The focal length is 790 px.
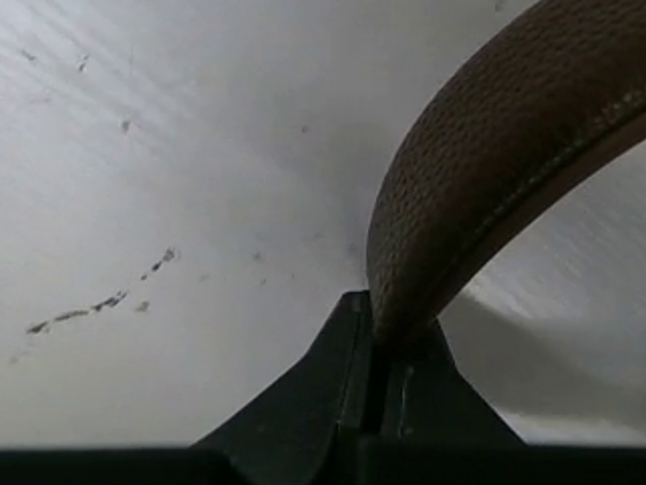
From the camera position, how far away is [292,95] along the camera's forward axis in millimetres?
157

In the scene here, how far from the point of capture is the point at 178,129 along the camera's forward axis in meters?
0.161

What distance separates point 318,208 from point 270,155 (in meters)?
0.015

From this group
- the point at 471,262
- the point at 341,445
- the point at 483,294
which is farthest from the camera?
the point at 483,294

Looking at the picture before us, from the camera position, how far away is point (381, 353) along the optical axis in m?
0.116

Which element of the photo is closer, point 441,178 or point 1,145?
point 441,178

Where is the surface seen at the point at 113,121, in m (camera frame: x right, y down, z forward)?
(-0.041, -0.024, 0.161)

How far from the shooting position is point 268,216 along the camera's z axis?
170 millimetres

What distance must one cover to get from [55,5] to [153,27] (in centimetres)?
1.8

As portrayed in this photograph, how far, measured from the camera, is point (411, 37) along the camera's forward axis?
151 millimetres

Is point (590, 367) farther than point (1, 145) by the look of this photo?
Yes

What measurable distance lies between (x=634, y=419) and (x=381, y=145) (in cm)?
10.1

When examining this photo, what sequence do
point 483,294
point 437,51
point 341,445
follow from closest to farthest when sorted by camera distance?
point 341,445
point 437,51
point 483,294

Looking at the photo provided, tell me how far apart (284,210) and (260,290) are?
0.021m

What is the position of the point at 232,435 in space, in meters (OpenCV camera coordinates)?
(-0.009, 0.020, 0.086)

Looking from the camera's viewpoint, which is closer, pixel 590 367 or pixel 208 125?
pixel 208 125

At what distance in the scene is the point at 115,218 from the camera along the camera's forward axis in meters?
0.171

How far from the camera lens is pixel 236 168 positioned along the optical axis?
0.541 feet

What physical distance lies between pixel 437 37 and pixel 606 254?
0.210 ft

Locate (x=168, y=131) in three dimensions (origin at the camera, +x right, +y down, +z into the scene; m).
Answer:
(-0.030, -0.022, 0.162)

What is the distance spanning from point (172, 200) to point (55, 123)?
2.7 cm

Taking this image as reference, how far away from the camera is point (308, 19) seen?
15.0cm

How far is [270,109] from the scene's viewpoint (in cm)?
15.9
